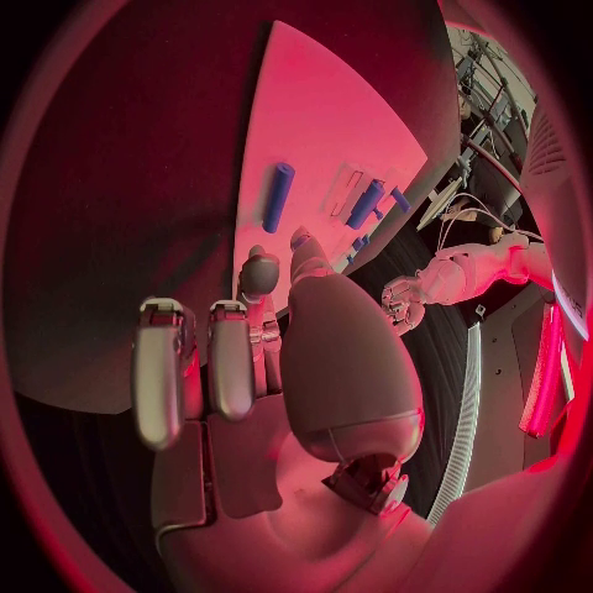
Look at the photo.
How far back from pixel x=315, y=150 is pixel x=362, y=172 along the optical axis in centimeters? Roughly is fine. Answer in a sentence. From the viewpoint, pixel x=362, y=172 is farther than pixel x=315, y=150 by approximately 3 cm.
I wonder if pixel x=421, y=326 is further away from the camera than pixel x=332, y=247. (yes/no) Yes
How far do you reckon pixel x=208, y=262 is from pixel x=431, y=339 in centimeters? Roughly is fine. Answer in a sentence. From pixel x=208, y=262 to pixel x=431, y=339 it is 202 cm.
